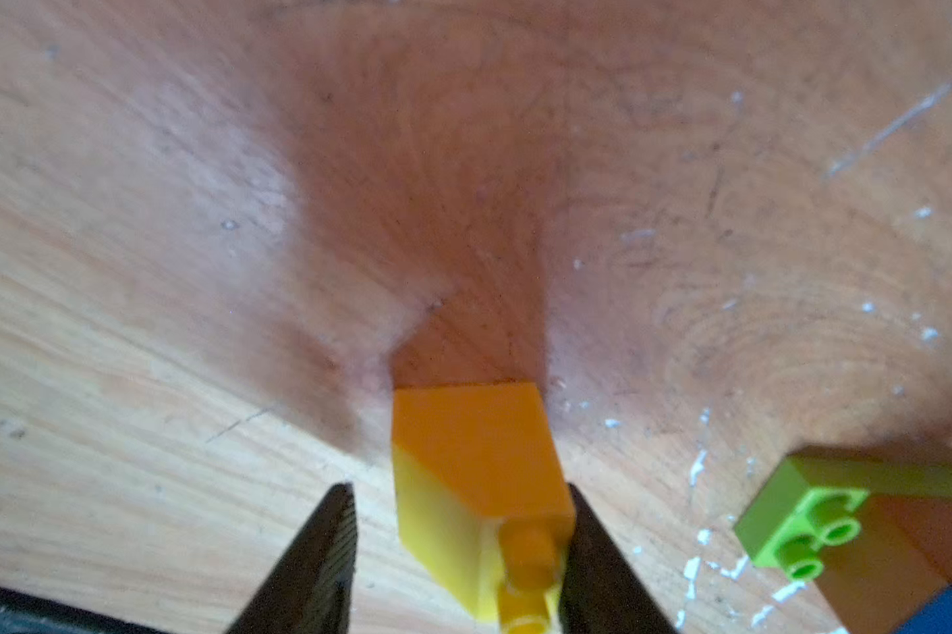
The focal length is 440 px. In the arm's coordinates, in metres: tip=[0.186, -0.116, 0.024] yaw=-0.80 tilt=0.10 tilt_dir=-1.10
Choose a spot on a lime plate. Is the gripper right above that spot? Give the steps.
Lime plate: pixel (784, 511)
Going straight down, the gripper lands at: (446, 503)
Offset right in the picture ≈ 0.088 m
Offset up in the picture ≈ -0.021 m
Picture right, in the arm's axes = (cos(yaw), sin(yaw)) = (cos(-0.80), sin(-0.80)) = (0.697, -0.717)
Picture up, in the arm's axes = (-sin(yaw), cos(yaw)) = (0.717, 0.697)
Move = offset right * picture right + offset up * picture up = 0.088 * (0.697, -0.717) + (-0.021) * (0.717, 0.697) = (0.046, -0.078) m
Target = tip + move = (0.186, -0.116) + (0.046, -0.078) = (0.232, -0.194) m
Length of the move = sqrt(0.046^2 + (-0.078)^2) = 0.091 m
Lined up (within 0.02 m)? 0.091 >= 0.02, so no
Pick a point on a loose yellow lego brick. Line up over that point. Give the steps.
Loose yellow lego brick: pixel (474, 465)
Going straight down, the gripper lands at: (446, 503)
Offset right in the picture ≈ 0.004 m
Offset up in the picture ≈ 0.018 m
Picture right, in the arm's axes = (cos(yaw), sin(yaw)) = (cos(-0.80), sin(-0.80)) = (0.697, -0.717)
Picture up, in the arm's axes = (-sin(yaw), cos(yaw)) = (0.717, 0.697)
Move = offset right * picture right + offset up * picture up = 0.004 * (0.697, -0.717) + 0.018 * (0.717, 0.697) = (0.016, 0.010) m
Target = tip + move = (0.186, -0.116) + (0.016, 0.010) = (0.202, -0.106) m
Length of the move = sqrt(0.016^2 + 0.010^2) = 0.019 m
Lined up to begin with (within 0.02 m)? 0.019 < 0.02, so yes
